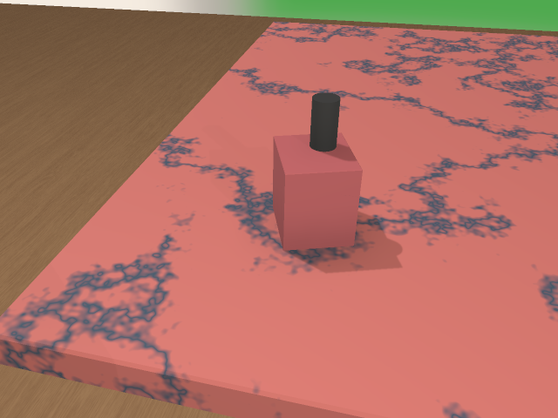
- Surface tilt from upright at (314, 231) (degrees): 0
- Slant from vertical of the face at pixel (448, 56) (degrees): 90
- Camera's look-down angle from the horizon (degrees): 33
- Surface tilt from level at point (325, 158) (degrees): 0
